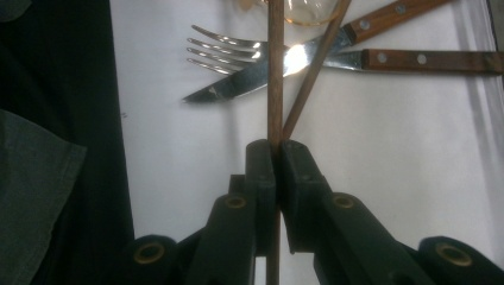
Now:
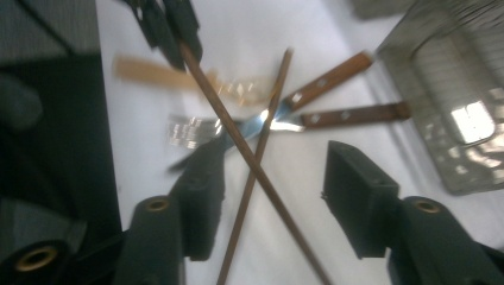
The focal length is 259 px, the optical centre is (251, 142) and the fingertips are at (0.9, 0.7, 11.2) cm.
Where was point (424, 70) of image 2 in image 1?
out of view
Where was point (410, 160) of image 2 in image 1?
[485, 130]
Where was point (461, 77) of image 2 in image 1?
out of view
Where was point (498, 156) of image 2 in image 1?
out of view
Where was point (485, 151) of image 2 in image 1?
out of view
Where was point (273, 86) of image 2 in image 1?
[336, 5]
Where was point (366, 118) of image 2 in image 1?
[447, 66]
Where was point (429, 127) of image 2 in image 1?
out of view
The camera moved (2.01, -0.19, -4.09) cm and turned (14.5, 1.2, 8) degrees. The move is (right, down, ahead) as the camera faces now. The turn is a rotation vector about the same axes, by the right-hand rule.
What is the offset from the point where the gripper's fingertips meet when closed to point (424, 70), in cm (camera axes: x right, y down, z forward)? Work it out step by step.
Same point in image 1: out of view, so can't triangulate
Depth by eye ≈ 20.2 cm
Right of the camera ≈ 13.7 cm
Down from the camera ≈ -5.7 cm
Offset = (right, down, depth) − fingertips = (13.7, -5.7, 20.2) − (0.9, 0.7, 11.2) = (12.8, -6.4, 9.0) cm
Would the fingertips close on that exact spot? no
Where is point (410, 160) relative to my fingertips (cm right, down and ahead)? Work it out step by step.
Same point in image 1: (485, 130)
Lens distortion: small
Corrected for the turn = (485, 130) rotated by (-14.5, -1.2, -8) degrees = (477, 164)
Shift in x = 477 − 410 = 67 px
Pixels from centre = 477 − 251 = 226 px
Depth = (focal length × move right − pixels from centre × move ahead) ÷ shift = (259 × 2.01 − 226 × (-4.09)) ÷ 67 = (520.59 − (-924.34)) ÷ 67 = 1444.93 ÷ 67 = 21.6 cm
Right of the camera = (x − centre x) × depth ÷ focal length = (410 − 251) × 21.6 ÷ 259 = 13.3 cm
Down from the camera = (y − centre y) × depth ÷ focal length = (160 − 142) × 21.6 ÷ 259 = 1.5 cm
Offset = (right, down, depth) − fingertips = (13.3, 1.5, 21.6) − (0.9, 0.7, 11.2) = (12.4, 0.8, 10.4) cm
Would the fingertips close on that exact spot? no
